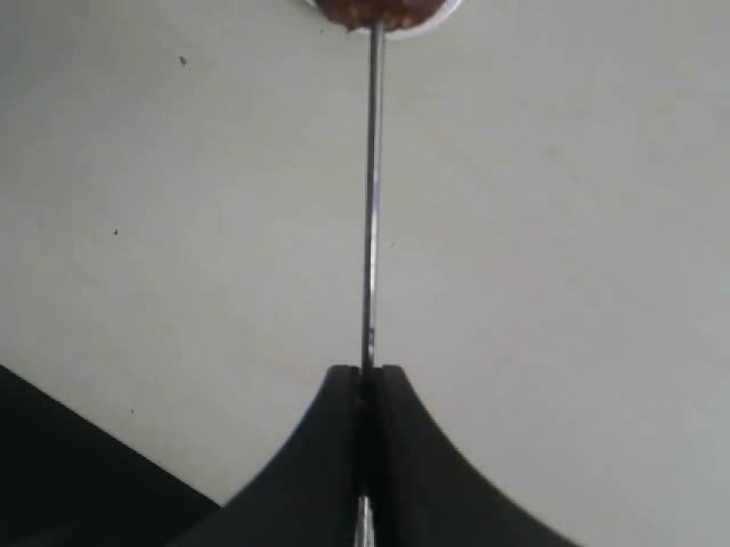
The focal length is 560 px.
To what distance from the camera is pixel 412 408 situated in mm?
96

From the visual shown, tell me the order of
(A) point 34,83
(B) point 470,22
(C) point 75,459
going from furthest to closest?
(C) point 75,459 → (A) point 34,83 → (B) point 470,22

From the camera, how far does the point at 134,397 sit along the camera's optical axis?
264 mm

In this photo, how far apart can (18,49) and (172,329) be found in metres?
0.139

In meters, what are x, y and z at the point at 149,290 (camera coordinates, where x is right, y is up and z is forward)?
(-0.096, -0.017, 0.253)

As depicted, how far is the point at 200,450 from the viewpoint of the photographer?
10.33 inches

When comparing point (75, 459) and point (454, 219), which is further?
point (75, 459)

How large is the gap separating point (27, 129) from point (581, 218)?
0.780ft

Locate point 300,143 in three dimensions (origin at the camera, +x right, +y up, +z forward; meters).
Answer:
(-0.026, 0.045, 0.231)

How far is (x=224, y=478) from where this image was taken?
0.262 m

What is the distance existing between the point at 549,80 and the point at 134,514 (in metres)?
0.269

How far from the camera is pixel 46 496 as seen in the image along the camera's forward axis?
0.920 feet

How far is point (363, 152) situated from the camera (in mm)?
227

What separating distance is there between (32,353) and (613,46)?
0.283 m

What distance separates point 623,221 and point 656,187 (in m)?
0.017

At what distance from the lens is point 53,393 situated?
0.271 meters

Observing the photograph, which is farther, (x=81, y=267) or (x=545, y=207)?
(x=81, y=267)

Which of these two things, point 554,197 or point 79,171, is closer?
point 554,197

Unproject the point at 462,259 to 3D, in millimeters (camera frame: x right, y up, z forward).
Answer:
(40, -3, 227)

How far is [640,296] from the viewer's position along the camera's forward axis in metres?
0.218

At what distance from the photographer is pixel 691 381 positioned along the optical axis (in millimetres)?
219

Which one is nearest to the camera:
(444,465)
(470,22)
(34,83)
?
(444,465)

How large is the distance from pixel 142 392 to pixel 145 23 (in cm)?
16.3
